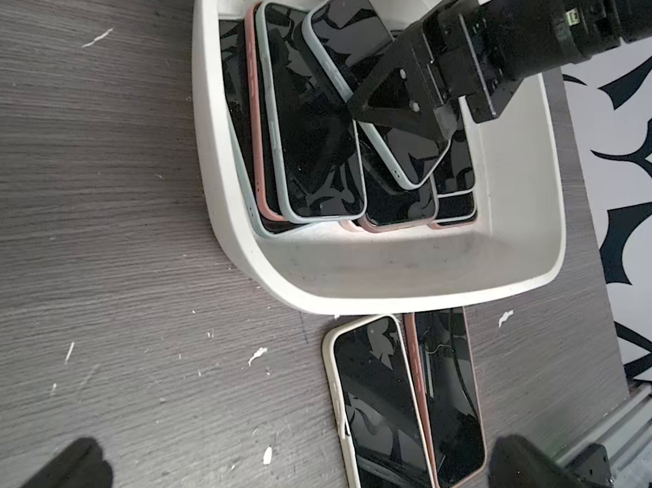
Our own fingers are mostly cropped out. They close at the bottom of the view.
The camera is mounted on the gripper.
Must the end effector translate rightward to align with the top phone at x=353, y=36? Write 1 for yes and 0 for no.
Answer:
1
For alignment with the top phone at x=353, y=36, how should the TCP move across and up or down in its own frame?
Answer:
48mm to the right, then 71mm up
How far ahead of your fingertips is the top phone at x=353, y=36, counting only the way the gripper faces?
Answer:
roughly 275mm
